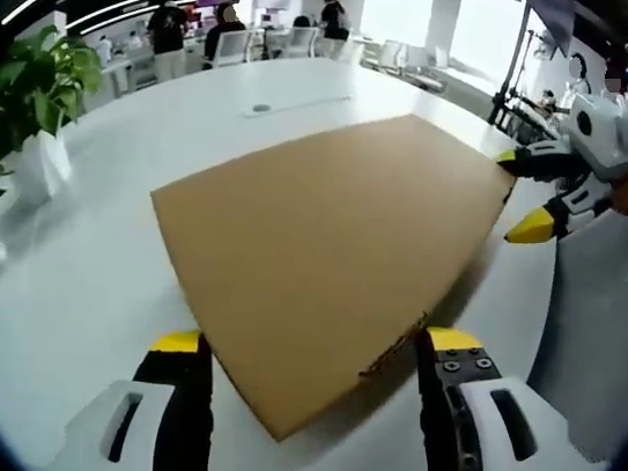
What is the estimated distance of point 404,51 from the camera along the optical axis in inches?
114.44

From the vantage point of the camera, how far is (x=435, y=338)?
0.301 feet

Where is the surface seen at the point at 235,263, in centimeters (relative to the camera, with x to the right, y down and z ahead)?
(-3.5, 1.3, 10.6)

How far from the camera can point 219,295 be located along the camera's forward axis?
9.6 cm

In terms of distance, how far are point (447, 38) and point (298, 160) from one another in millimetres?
5286

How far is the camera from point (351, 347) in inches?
3.41

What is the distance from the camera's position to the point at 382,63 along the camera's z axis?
3203 millimetres

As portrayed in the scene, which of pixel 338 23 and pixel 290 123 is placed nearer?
pixel 290 123

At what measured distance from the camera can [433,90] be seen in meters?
2.882

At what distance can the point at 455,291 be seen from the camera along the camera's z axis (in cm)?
21.1

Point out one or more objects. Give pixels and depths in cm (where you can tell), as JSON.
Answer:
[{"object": "white table", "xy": [89, 293]}, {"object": "potted plant", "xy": [20, 109]}, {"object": "brown cardboard shoe box", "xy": [319, 247], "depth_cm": 11.7}]

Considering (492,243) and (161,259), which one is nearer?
(161,259)

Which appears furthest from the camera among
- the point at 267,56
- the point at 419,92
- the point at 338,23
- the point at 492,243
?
the point at 267,56

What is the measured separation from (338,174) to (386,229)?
0.052 metres

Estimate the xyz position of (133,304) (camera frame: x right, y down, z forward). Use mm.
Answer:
(-163, 65, 171)

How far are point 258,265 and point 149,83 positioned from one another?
3157mm

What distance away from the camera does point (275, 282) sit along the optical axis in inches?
4.03

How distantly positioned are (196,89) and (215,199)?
0.652 metres
